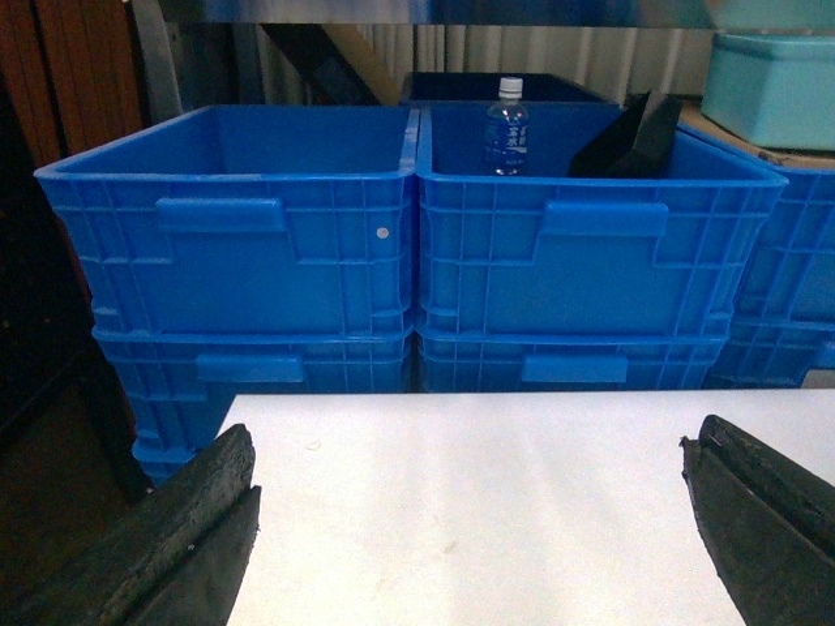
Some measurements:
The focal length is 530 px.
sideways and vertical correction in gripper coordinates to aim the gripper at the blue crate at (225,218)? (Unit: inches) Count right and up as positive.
[-6.7, -2.8]

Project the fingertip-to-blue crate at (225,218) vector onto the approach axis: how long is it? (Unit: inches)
13.2

